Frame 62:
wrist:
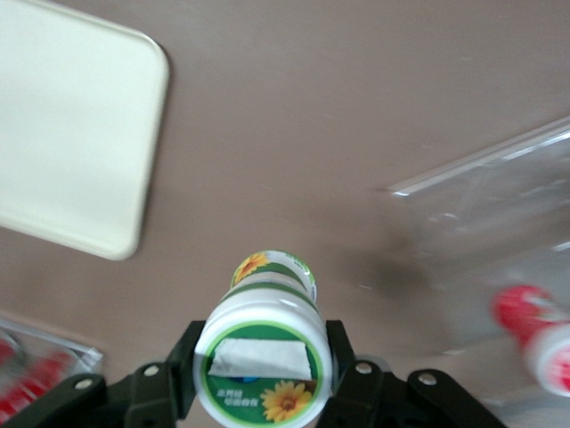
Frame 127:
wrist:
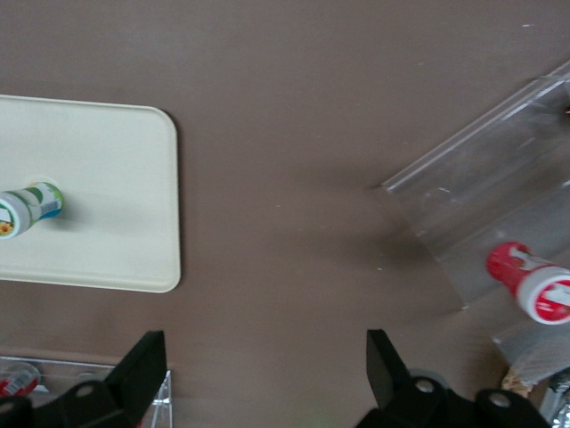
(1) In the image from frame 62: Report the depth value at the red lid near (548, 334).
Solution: Depth: 10.1 inches.
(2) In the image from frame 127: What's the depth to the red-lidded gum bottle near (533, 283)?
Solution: Its depth is about 12.5 inches.
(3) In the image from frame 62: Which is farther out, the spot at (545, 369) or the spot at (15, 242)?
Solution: The spot at (15, 242) is the farther one.
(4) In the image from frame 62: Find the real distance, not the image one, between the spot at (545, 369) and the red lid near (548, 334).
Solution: Estimated: 1.0 inches.
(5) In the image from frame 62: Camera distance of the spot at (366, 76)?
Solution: It's about 14.3 inches away.
